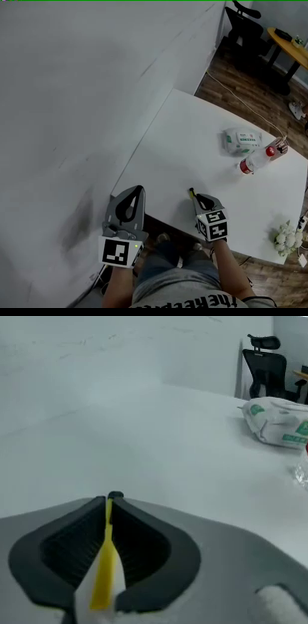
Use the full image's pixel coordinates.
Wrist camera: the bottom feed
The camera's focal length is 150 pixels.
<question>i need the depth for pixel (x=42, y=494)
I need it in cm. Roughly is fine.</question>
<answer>The depth is 17 cm.</answer>
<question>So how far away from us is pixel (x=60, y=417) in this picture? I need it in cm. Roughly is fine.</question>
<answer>Around 30 cm.</answer>
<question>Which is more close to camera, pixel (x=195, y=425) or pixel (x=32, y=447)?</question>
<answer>Pixel (x=32, y=447), I think.</answer>
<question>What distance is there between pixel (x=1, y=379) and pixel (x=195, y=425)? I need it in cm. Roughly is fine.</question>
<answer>About 42 cm apart.</answer>
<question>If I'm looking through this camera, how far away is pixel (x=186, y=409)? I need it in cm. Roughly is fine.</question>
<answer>Maybe 36 cm.</answer>
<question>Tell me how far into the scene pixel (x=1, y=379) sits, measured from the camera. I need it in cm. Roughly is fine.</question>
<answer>Around 16 cm.</answer>
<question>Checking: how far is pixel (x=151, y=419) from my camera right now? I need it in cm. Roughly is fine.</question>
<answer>Pixel (x=151, y=419) sits about 32 cm away.</answer>
